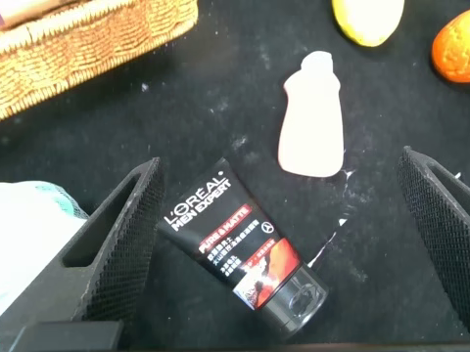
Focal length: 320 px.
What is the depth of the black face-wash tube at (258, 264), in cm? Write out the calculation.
Real size ≈ 12.2 cm
Opposite edges: (188, 191), (310, 317)
Size in the image = √((310 − 188)² + (317 − 191)²) = 175 px
Distance = focal length × real size ÷ size in the image = 320 × 12.2 ÷ 175 = 22.3 cm
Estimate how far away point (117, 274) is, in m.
0.08
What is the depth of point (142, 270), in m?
0.10
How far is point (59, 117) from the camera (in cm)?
23.0
